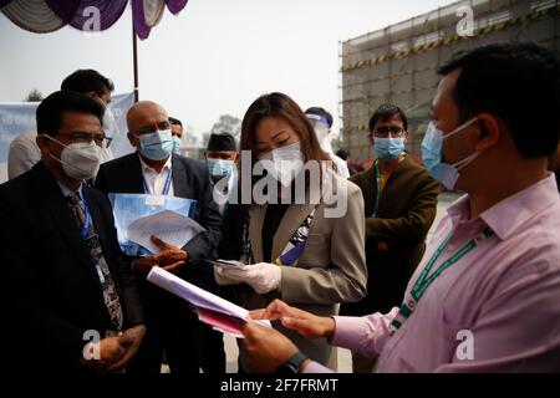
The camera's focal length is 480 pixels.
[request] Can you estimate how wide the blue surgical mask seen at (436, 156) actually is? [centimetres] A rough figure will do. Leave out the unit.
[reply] 14
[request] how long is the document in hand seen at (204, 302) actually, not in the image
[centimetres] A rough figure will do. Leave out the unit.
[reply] 28
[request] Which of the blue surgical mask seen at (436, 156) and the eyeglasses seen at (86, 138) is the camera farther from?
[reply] eyeglasses
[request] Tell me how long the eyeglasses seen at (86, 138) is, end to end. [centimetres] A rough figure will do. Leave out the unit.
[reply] 18
